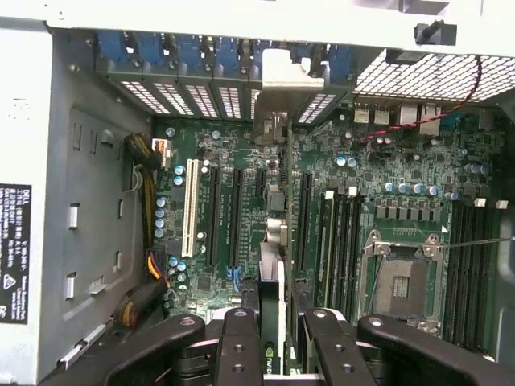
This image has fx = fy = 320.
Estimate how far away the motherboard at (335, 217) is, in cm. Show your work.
Real size ≈ 30.7 cm
Endpoints: (156, 205), (492, 228)
Size in the image = √((492 - 156)² + (228 - 205)²) = 337 px
Distance = focal length · real size / size in the image = 320 · 30.7 / 337 = 29.2 cm
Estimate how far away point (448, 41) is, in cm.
14.1
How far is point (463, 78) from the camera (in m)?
0.207
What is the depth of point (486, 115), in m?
0.265
